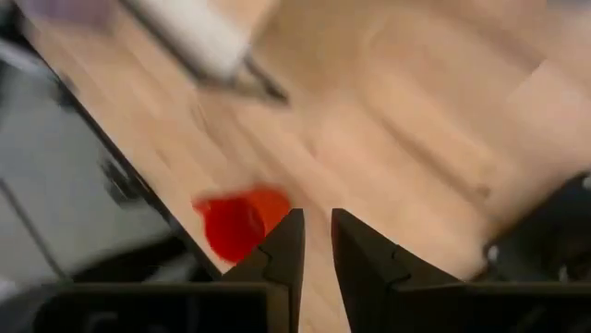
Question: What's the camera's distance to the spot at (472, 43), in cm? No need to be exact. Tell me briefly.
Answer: The z-distance from the camera to the spot at (472, 43) is 31 centimetres.

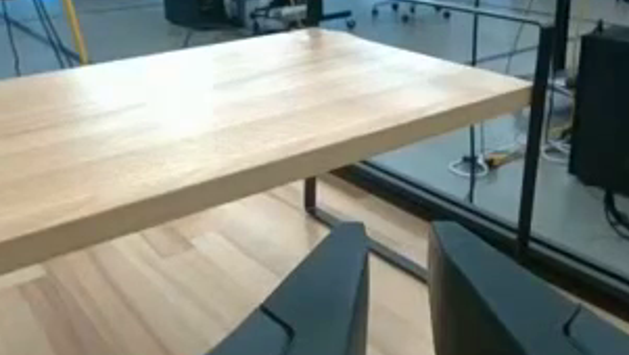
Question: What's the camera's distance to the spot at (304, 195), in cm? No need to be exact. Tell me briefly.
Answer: The z-distance from the camera to the spot at (304, 195) is 57 centimetres.

